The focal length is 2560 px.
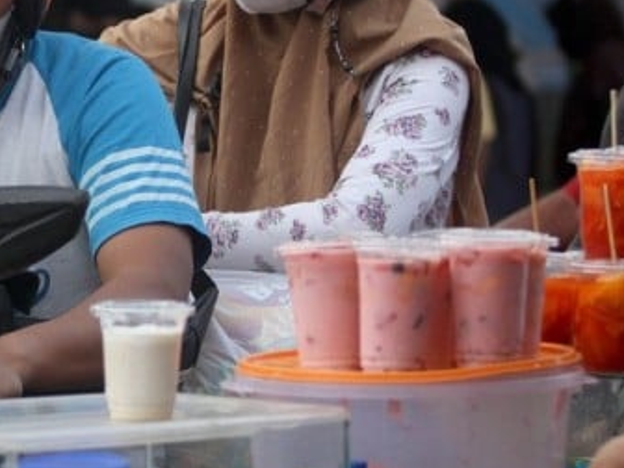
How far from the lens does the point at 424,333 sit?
3519mm

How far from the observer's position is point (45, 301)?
13.9 feet

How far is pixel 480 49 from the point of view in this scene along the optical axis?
11155 millimetres

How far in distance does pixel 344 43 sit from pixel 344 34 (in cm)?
2

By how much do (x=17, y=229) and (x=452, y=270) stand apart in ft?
2.04

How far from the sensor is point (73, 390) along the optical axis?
155 inches

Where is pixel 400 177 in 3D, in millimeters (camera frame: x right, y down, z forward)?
(155, -100, 4526)

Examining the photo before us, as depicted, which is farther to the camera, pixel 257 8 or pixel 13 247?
pixel 257 8

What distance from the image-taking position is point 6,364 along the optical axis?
379 centimetres

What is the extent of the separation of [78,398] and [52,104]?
838mm

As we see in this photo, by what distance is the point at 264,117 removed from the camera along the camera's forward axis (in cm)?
488

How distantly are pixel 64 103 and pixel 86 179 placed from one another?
167 millimetres

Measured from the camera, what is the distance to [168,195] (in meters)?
4.11

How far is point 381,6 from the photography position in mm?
4813

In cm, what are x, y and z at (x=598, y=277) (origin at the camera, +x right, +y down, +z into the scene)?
(44, 7, 394)

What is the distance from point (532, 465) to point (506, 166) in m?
7.30

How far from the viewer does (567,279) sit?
156 inches

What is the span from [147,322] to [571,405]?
100cm

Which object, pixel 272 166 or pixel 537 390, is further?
pixel 272 166

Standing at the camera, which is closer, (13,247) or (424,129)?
(13,247)

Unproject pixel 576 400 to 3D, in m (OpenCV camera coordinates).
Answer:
(0.42, 0.27, 4.16)
